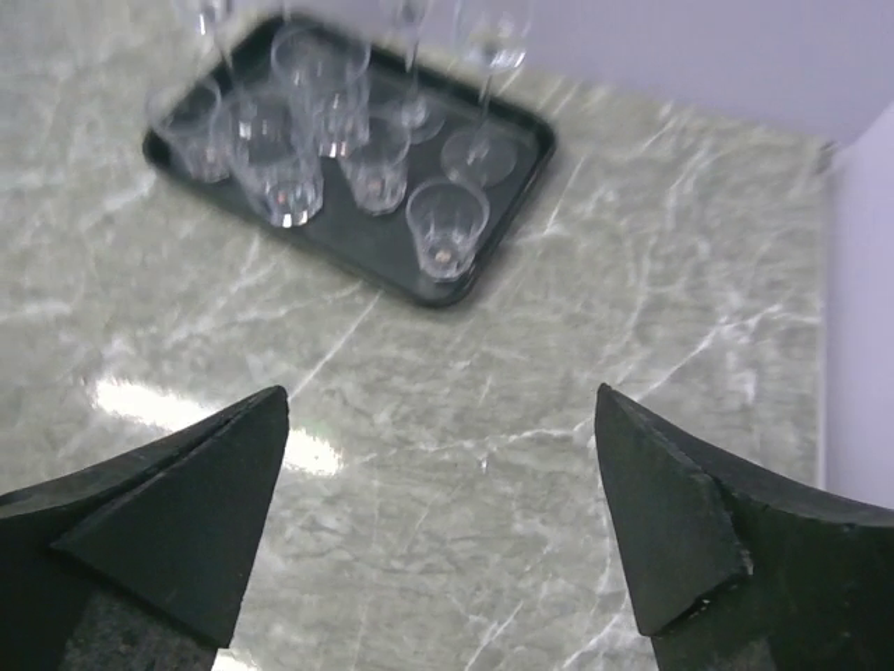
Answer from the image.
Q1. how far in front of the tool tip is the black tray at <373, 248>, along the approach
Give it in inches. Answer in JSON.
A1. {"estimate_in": 11.6}

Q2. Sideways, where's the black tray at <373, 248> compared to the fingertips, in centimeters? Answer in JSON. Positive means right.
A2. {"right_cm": -7.3}

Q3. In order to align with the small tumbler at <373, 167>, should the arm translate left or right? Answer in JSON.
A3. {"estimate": "left"}

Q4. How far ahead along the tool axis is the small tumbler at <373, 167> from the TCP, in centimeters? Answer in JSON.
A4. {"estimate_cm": 37.5}

